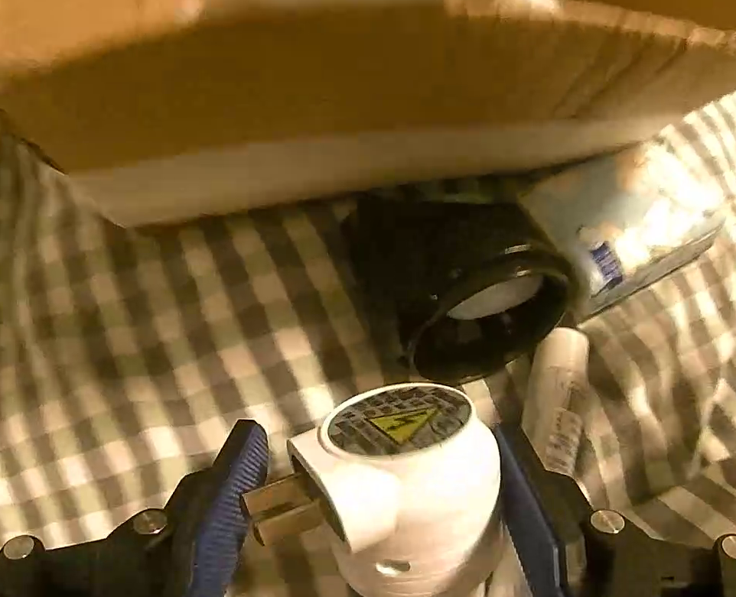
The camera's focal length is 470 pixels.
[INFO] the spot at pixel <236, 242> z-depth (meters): 0.159
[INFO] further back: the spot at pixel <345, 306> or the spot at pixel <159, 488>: spot at pixel <345, 306>
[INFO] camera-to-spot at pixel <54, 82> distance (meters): 0.060
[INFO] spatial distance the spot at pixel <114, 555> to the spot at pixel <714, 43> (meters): 0.174
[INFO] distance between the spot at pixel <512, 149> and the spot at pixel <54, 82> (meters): 0.126
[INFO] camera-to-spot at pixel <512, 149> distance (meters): 0.139
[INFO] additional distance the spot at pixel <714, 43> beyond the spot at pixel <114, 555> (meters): 0.021
